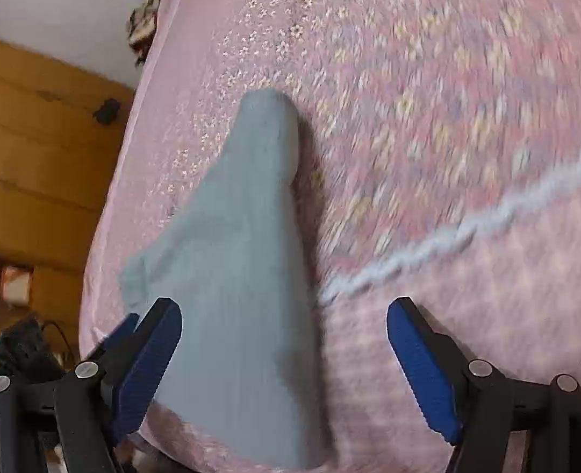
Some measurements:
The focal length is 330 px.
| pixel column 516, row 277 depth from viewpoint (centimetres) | 11.2 |
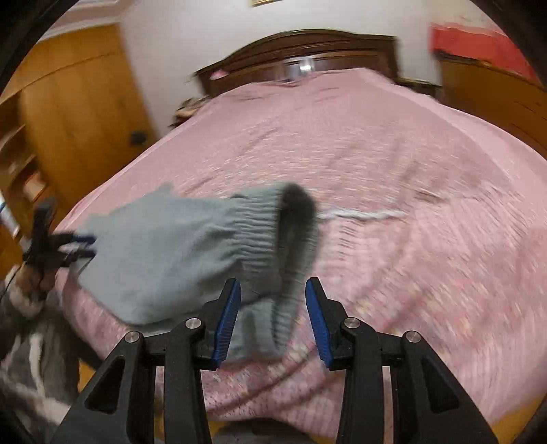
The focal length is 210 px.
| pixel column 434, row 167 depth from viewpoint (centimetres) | 22.1 |
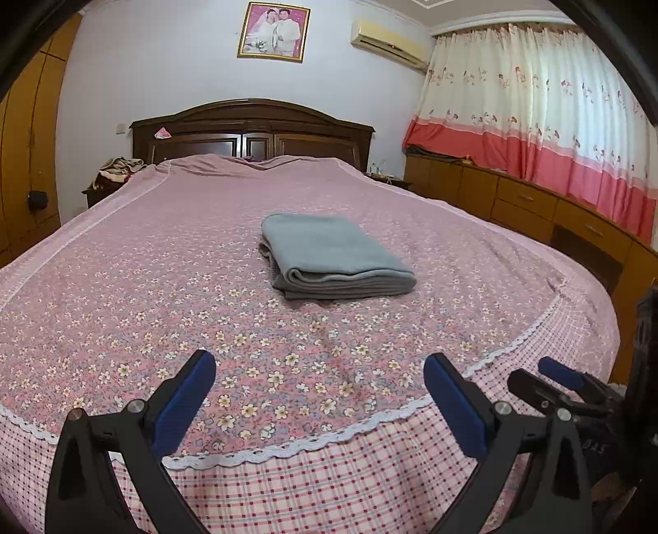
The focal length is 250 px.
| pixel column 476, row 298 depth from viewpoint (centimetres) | 25.4 |
